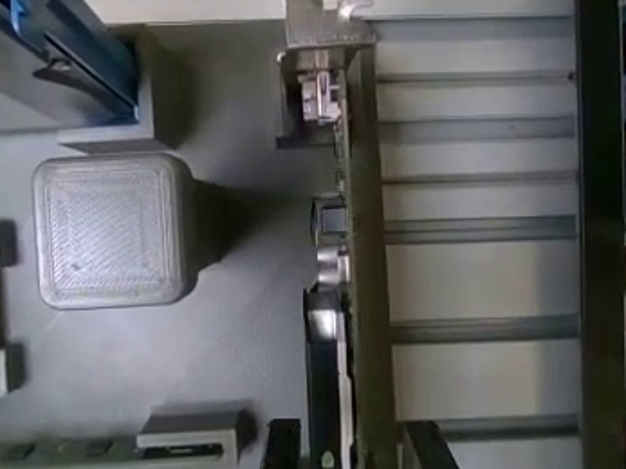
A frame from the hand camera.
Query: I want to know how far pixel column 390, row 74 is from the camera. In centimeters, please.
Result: 27.7 cm or so.
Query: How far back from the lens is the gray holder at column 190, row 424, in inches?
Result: About 10.2 in from the camera.
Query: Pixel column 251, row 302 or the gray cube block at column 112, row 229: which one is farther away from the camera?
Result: Pixel column 251, row 302 is the farther one.
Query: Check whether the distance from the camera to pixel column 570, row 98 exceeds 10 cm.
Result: Yes.
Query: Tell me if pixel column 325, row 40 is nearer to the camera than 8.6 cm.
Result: No.
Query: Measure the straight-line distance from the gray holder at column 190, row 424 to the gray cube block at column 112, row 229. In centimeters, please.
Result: ~14.3 cm
